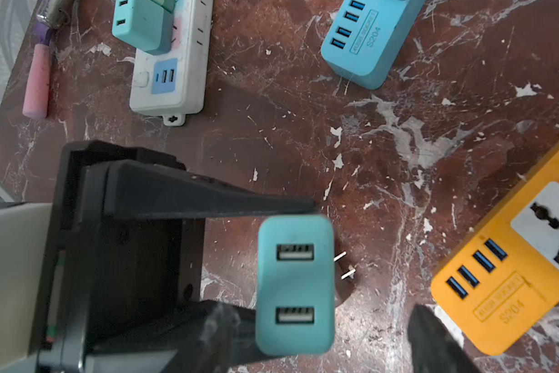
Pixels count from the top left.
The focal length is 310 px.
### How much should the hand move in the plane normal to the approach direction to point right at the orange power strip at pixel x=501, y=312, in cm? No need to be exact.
right 10, down 7

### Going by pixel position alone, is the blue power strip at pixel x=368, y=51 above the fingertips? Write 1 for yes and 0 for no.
1

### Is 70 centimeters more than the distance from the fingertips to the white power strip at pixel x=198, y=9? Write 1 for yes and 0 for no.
1

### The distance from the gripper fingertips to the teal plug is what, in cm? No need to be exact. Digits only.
1

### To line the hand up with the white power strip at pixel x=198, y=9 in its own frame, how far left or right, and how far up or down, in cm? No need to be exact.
left 13, up 6

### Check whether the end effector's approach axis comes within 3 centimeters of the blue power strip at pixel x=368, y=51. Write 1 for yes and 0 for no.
0

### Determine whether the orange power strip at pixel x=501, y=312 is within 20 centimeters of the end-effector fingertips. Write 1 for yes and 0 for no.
1

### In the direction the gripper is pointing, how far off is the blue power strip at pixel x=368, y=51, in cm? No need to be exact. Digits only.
17

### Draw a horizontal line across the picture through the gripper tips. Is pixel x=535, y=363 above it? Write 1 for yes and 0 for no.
0

